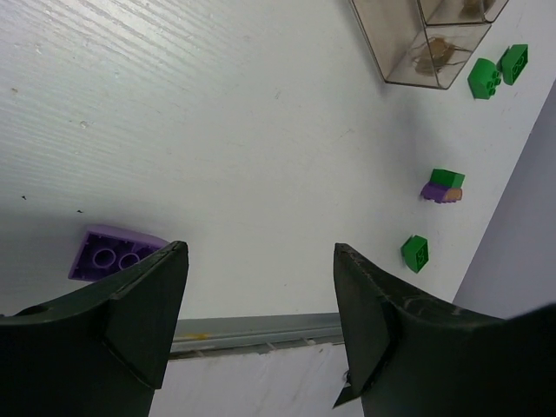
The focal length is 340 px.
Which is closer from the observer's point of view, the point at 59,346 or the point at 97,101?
the point at 59,346

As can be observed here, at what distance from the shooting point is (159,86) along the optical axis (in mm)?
213

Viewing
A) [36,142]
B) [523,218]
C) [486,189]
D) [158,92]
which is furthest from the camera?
[523,218]

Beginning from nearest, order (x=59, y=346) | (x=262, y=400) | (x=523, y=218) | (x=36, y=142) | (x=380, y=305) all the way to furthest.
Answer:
(x=59, y=346), (x=380, y=305), (x=36, y=142), (x=262, y=400), (x=523, y=218)

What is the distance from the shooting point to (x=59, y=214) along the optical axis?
0.663ft

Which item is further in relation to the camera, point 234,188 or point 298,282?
point 298,282

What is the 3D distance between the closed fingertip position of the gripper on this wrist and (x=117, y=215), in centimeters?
12.3

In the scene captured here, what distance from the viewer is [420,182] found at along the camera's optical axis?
0.47 metres

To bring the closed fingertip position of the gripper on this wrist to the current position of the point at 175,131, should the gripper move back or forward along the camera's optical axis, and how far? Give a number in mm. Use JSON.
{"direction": "forward", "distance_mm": 80}

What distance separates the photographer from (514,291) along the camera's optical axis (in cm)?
71.4

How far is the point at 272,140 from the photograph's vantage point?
0.28 metres

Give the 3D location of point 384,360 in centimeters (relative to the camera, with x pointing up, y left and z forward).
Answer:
(-3.5, -2.7, 8.0)

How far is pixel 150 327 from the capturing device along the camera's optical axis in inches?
4.19

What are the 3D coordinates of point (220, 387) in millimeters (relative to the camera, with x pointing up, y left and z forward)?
(-176, 52, 341)

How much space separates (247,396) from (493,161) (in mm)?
572

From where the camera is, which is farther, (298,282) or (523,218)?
(523,218)

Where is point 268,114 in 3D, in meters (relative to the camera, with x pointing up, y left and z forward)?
(0.078, 0.003, 0.271)

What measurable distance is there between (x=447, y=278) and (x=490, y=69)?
1.297 ft

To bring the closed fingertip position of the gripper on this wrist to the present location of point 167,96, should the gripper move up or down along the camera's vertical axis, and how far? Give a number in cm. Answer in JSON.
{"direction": "up", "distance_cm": 9.1}

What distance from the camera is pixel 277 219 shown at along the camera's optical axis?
0.32 metres

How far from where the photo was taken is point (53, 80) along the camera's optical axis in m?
0.18

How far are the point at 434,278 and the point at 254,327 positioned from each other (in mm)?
419

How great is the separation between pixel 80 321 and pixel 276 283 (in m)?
0.29

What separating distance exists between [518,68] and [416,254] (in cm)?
31.1

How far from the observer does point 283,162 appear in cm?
29.9

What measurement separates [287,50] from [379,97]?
133 millimetres

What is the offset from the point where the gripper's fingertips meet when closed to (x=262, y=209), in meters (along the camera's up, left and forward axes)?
(0.019, 0.002, 0.153)
